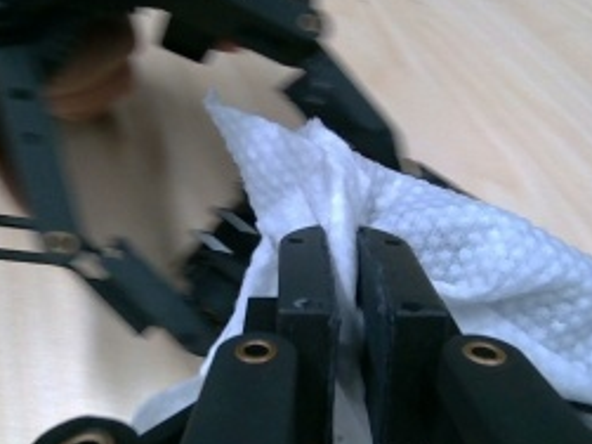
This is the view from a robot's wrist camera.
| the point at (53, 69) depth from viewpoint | 0.124 meters. |
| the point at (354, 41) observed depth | 0.236 meters. |
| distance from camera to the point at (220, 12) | 0.130 meters. |
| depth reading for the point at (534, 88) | 0.210 meters. |
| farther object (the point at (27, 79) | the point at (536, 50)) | The point at (536, 50). |
